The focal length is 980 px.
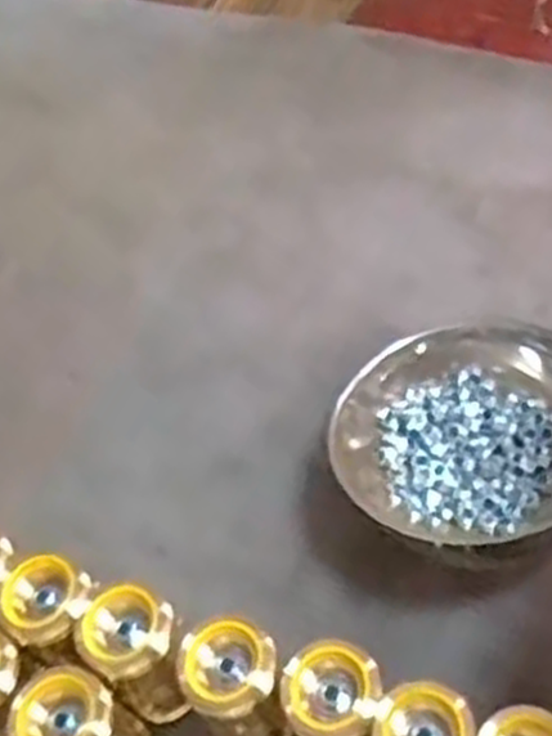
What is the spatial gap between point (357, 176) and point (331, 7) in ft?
0.56

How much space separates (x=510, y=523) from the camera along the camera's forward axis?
38.7 cm

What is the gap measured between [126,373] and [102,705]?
0.17 metres

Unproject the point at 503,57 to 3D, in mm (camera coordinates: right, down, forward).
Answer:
(129, -176, 539)

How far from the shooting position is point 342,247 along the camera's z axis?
1.584 ft

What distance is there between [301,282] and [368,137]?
9.6 centimetres

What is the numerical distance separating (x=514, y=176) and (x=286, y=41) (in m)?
0.18

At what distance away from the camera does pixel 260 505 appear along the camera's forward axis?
41.6 centimetres

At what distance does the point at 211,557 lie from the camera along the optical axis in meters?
0.41

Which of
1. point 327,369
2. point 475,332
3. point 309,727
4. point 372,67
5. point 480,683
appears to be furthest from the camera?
point 372,67

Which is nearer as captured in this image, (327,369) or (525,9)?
(327,369)

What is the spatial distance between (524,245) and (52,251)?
9.30 inches

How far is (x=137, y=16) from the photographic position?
2.037ft

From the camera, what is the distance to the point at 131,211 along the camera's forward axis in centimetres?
51.5

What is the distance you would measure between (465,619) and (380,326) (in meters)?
0.14

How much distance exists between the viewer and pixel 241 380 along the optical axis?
452 mm

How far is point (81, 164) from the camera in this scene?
0.53 meters

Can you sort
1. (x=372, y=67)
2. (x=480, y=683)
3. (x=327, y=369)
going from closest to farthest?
(x=480, y=683), (x=327, y=369), (x=372, y=67)

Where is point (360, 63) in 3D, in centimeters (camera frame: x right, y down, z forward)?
(4.8, -17.2, 54.5)

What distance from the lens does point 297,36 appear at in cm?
57.4

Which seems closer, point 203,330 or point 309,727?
point 309,727

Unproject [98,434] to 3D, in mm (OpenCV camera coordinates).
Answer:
(-78, 29, 448)

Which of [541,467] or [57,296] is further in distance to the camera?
[57,296]
